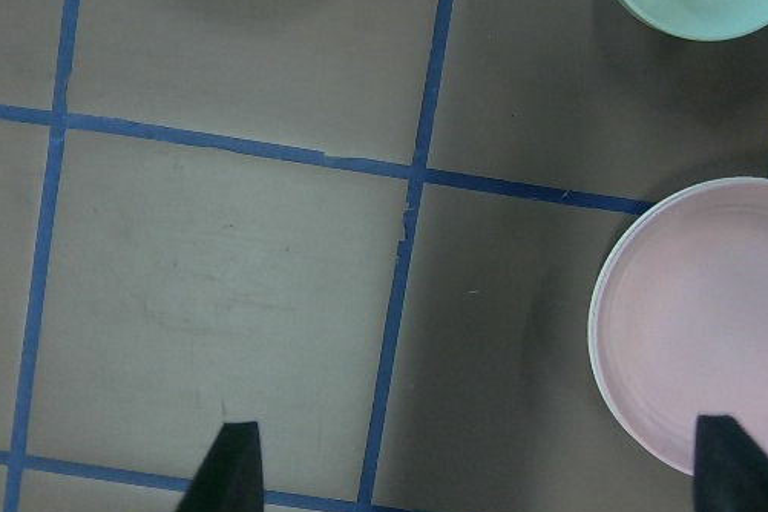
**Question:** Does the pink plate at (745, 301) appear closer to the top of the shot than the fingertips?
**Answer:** Yes.

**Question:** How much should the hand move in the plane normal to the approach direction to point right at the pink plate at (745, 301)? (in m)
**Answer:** It's 0.210 m right and 0.062 m down in the gripper's frame.

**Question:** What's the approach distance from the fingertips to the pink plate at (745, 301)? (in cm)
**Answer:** About 32.5 cm, forward only.

